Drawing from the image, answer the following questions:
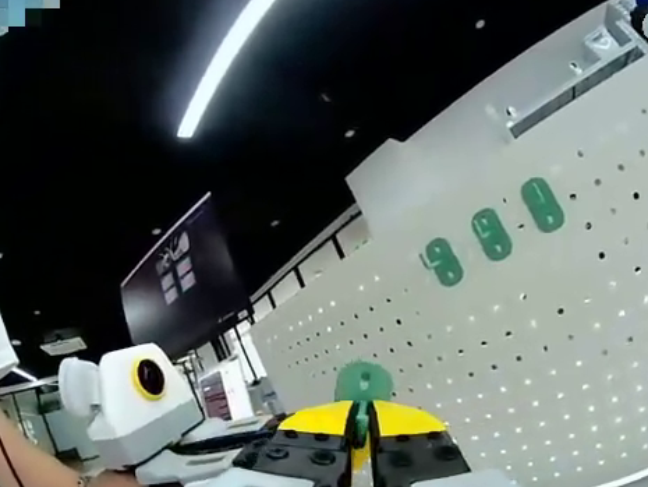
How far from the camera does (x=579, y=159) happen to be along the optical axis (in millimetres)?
158

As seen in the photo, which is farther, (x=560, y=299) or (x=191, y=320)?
(x=191, y=320)

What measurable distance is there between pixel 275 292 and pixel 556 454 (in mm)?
5383

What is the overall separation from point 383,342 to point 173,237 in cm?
73.7

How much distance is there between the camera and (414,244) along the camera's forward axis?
0.274 m

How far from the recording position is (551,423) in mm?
174

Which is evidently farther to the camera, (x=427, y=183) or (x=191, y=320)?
(x=427, y=183)

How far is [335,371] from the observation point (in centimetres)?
36.9

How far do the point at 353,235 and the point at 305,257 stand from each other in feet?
3.200

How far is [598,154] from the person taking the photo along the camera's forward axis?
0.475 feet

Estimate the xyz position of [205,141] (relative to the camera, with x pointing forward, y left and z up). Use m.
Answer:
(2.405, 1.082, 0.920)

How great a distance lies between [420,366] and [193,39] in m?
2.140

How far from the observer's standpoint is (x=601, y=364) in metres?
0.146

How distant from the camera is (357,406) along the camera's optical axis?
104 millimetres

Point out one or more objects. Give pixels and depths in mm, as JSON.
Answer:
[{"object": "green hook assembly", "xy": [363, 380], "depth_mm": 119}]

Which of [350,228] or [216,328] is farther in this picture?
[350,228]

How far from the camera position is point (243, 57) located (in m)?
1.860

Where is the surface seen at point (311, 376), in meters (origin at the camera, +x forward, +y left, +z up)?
(0.408, 0.022, -0.196)
